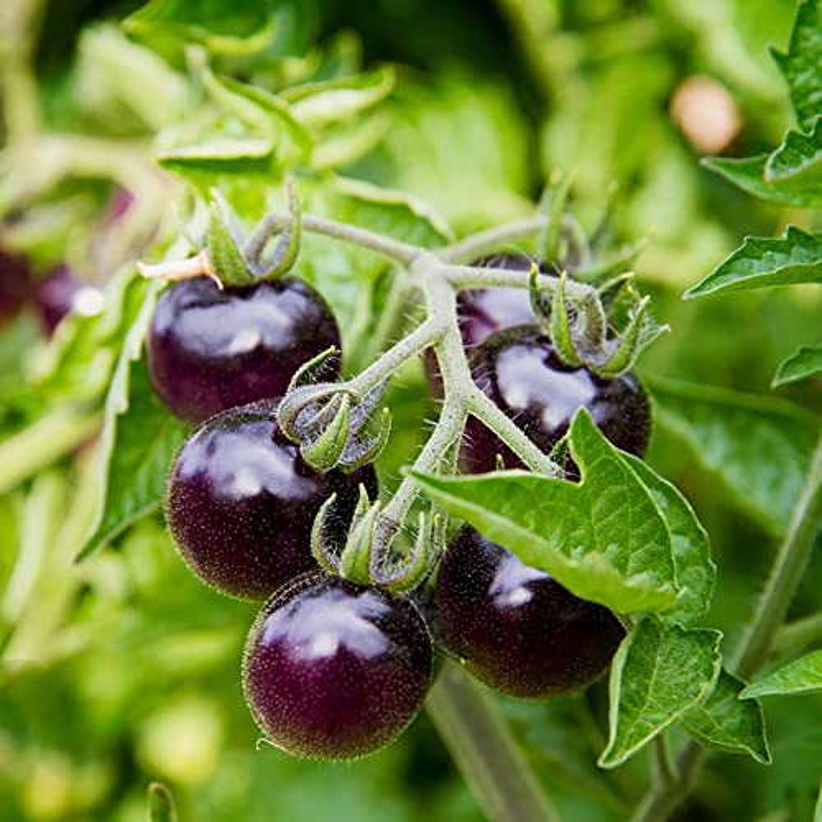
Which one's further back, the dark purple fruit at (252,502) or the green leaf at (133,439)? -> The green leaf.
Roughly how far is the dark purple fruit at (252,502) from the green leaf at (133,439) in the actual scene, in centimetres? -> 6.2 centimetres.
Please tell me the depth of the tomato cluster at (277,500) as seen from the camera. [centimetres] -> 28.9 centimetres.
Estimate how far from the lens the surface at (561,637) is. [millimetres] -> 283 millimetres.
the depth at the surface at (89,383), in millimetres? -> 394 millimetres.
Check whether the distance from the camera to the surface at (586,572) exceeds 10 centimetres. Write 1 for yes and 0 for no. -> 1
